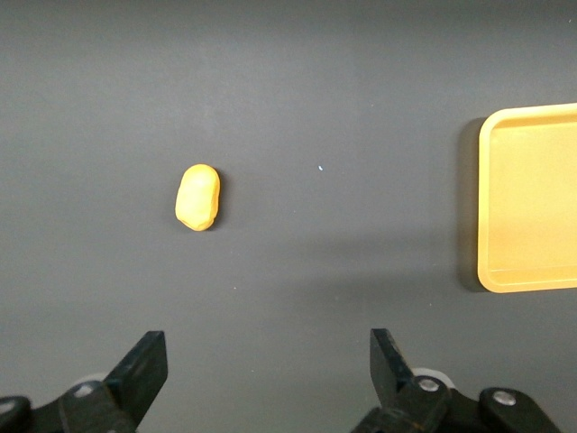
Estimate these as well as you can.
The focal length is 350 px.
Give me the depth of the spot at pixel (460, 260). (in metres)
Estimated at 0.539 metres.
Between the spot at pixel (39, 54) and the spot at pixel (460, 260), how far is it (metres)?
Estimated: 0.685 metres.
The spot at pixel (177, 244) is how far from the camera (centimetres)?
Depth: 53.7 centimetres.
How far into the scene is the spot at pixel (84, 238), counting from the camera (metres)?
Depth: 0.535 metres.
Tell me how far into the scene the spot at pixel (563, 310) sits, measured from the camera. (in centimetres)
Somewhere near 55.3 centimetres.
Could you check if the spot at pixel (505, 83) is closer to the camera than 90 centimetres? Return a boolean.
true
